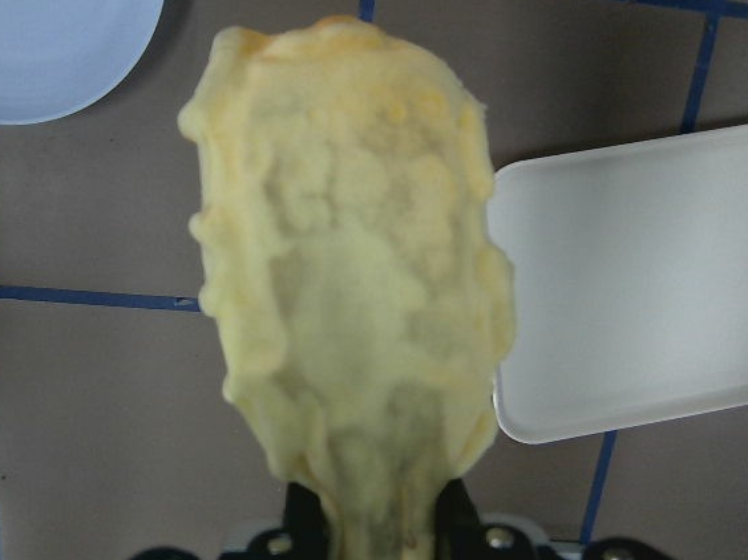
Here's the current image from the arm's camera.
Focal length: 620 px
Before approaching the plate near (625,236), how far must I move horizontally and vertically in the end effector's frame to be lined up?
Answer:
You'd move 20.5cm to the right and 4.7cm up.
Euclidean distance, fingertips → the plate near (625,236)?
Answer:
Close to 36.5cm.
